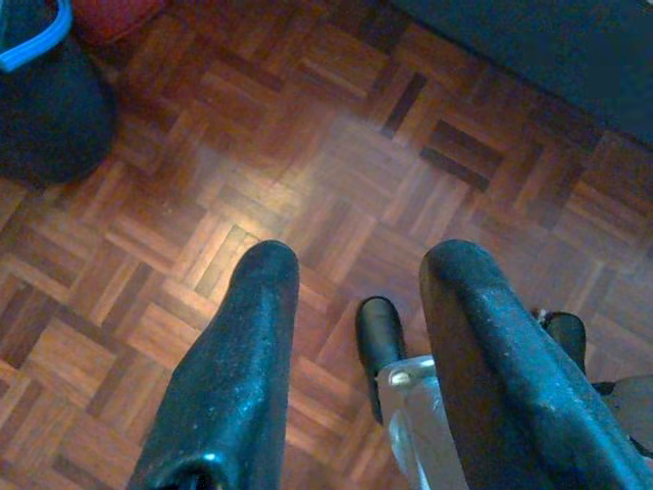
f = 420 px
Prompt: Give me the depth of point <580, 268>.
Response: 661 millimeters

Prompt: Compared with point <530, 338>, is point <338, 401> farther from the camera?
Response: yes

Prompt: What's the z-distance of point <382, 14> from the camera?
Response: 685 millimeters

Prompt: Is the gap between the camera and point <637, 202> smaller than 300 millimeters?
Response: no

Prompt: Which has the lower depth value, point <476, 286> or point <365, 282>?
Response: point <476, 286>

